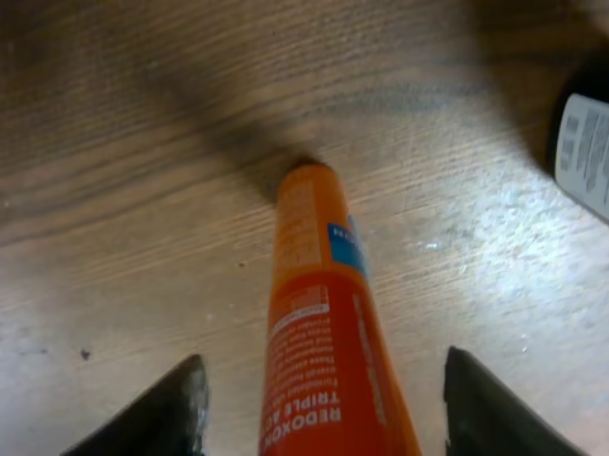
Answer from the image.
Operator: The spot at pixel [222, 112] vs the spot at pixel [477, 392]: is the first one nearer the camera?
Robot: no
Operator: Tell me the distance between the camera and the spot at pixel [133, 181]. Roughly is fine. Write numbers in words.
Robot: one hundred sixty-three millimetres
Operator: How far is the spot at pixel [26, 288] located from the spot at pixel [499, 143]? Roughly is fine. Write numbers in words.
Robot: two hundred thirteen millimetres
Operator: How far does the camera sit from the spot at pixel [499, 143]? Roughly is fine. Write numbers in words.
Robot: one hundred sixty-one millimetres
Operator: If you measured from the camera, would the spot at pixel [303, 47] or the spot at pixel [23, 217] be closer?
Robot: the spot at pixel [303, 47]
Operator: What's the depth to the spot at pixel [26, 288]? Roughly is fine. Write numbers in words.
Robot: one hundred eighty-six millimetres
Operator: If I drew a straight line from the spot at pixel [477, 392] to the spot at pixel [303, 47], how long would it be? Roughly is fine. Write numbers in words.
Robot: one hundred nineteen millimetres
